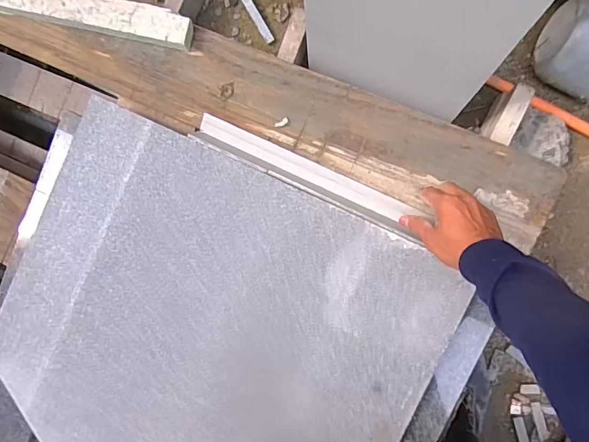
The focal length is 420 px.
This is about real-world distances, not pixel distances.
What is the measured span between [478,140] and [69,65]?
62.7cm

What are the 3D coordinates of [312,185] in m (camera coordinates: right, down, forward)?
(0.024, -0.051, 0.603)

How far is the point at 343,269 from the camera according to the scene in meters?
0.57

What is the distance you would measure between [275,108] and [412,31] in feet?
0.77

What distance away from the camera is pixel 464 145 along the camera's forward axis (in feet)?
1.91

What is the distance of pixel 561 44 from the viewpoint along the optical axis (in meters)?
0.71

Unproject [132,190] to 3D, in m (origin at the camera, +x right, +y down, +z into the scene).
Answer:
(-0.239, -0.044, 0.603)

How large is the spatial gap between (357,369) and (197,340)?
234 millimetres

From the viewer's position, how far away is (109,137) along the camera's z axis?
1.981 feet

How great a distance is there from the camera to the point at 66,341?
0.62 m

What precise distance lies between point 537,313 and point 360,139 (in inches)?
13.07

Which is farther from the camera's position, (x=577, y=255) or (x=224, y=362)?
(x=577, y=255)

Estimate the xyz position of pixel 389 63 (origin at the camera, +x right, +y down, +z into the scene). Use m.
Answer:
(0.154, -0.259, 0.694)

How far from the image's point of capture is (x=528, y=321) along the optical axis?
1.202 ft

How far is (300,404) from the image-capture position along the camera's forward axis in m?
0.58

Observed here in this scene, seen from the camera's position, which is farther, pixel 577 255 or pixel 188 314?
pixel 577 255

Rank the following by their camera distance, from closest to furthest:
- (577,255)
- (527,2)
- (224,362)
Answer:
(527,2) < (224,362) < (577,255)

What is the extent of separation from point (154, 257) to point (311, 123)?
0.30m

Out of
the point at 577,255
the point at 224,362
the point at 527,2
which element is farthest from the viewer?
the point at 577,255

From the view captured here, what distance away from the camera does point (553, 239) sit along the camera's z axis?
2.753 feet

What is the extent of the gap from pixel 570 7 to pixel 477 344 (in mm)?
577

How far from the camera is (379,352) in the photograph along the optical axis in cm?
57.2

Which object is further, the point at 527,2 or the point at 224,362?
the point at 224,362
